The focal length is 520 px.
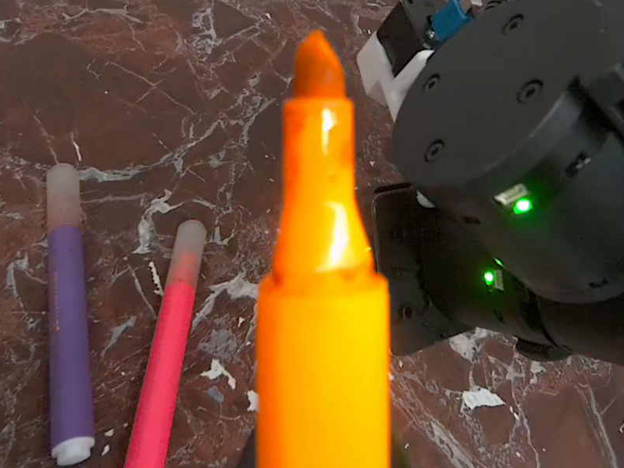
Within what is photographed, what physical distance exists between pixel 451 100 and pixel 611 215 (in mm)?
46

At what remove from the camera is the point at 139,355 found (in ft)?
0.849

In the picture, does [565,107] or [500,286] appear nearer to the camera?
[565,107]

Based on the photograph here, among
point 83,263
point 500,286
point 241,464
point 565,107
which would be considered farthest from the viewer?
point 83,263

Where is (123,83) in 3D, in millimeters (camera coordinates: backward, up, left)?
(-337, 93, 123)

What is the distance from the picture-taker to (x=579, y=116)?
0.363 ft

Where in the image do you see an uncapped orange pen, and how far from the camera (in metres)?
(322,374), 0.060 metres

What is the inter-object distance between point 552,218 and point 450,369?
21.1cm

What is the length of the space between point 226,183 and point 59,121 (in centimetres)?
10.2

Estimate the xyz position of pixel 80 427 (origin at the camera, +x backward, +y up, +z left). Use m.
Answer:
(-0.223, -0.069, 0.091)

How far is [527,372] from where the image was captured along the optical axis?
1.101 feet

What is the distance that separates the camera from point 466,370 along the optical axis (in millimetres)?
320

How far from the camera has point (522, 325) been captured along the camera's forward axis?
196 mm

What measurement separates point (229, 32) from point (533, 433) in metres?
0.329

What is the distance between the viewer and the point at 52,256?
0.835 feet

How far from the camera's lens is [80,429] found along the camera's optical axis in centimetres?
22.3

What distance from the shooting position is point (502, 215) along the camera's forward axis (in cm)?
12.3

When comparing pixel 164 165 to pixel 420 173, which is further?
pixel 164 165
